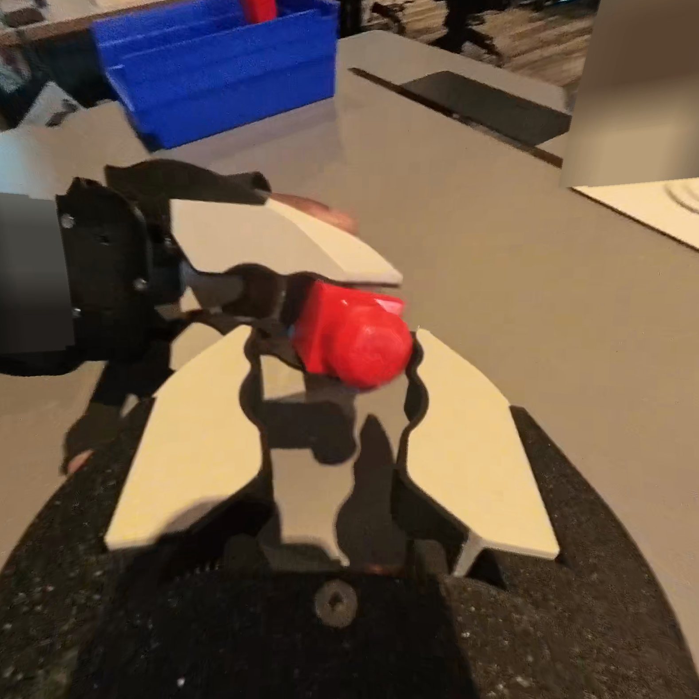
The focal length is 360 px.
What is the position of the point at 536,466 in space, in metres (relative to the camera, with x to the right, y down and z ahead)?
(0.038, 0.024, 0.074)

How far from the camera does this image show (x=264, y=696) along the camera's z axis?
0.040 metres

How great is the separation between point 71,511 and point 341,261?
0.100 meters

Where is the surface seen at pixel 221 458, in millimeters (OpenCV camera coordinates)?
(-26, 22, 72)

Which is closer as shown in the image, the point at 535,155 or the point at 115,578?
the point at 115,578

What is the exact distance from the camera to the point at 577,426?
0.222 metres

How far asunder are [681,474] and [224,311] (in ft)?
0.860

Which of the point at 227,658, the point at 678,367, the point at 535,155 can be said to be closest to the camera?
the point at 227,658

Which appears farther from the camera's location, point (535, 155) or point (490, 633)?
point (535, 155)

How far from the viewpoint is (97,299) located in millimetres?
153

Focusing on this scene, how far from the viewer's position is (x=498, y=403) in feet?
0.299

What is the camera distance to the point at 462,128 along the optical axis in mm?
462

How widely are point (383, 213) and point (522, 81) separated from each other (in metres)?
0.381

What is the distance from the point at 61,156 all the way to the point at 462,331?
0.570m

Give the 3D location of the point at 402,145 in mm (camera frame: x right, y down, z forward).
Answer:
(64, -250, 444)

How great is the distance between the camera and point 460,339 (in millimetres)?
264

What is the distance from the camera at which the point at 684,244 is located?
1.036ft

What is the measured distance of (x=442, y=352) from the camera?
11.0cm

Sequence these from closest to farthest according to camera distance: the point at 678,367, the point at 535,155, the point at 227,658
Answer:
the point at 227,658 → the point at 678,367 → the point at 535,155

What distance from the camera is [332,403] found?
236mm

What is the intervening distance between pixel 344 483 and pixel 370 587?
0.162m

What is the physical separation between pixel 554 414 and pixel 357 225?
9.28 inches
